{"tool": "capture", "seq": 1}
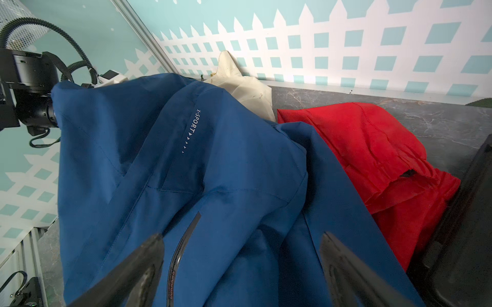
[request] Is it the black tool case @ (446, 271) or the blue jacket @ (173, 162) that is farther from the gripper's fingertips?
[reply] The black tool case.
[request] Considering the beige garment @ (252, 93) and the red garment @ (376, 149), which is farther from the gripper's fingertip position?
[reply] The beige garment.
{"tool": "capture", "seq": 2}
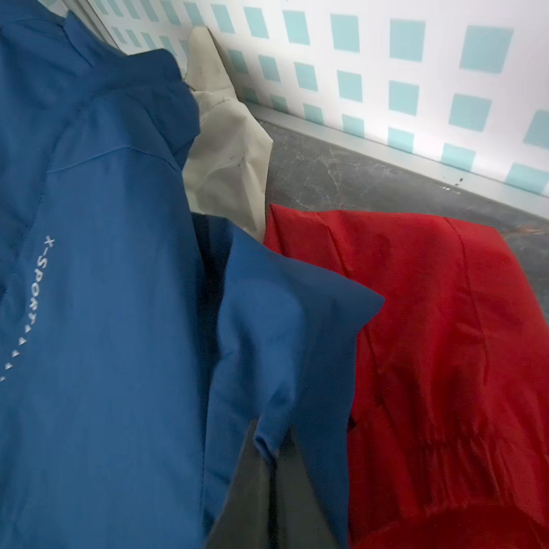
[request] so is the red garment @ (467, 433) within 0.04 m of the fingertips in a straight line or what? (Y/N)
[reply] N.
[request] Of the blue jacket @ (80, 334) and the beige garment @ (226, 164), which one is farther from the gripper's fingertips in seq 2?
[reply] The beige garment.
